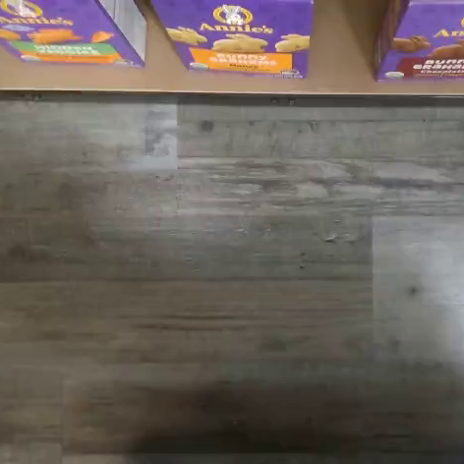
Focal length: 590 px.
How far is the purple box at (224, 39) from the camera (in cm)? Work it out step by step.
True span ≈ 13.4 cm
Endpoints: (172, 39), (309, 39)
Span in the image = 309 - 172 = 137 px
Distance from the camera = focal length · true span / span in the image = 590 · 13.4 / 137 = 57.7 cm
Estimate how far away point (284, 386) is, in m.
0.742
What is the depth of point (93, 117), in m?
0.751
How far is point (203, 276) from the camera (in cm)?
74.5
